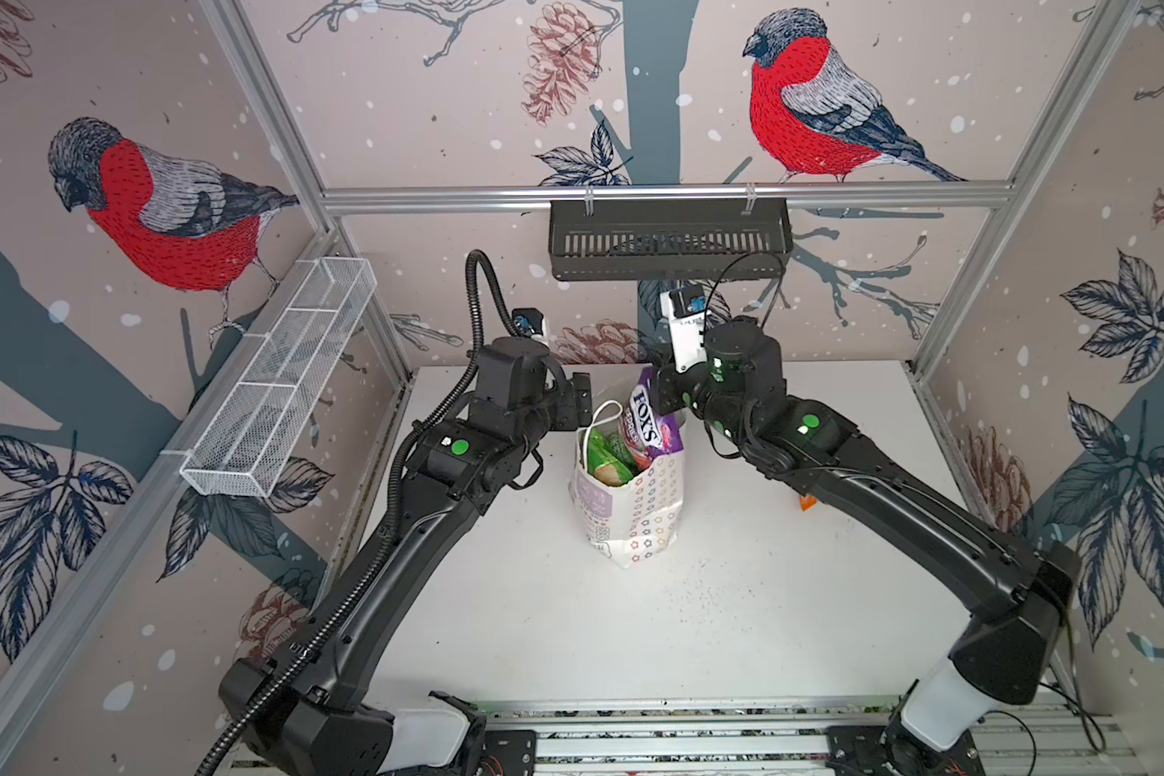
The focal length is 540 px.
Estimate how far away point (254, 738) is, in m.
0.405
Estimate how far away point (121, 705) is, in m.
0.596
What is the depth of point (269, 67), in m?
0.796
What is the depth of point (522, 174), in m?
0.938
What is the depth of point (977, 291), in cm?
107.0
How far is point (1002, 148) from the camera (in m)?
0.900
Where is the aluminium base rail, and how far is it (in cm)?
(724, 750), 76.1 cm
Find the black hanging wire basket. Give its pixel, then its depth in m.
(587, 244), 0.950 m
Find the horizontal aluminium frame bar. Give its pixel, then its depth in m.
(556, 198), 0.952 m
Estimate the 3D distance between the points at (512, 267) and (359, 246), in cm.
28.1
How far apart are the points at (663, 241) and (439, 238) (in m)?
0.427
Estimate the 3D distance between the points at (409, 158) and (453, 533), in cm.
72.3
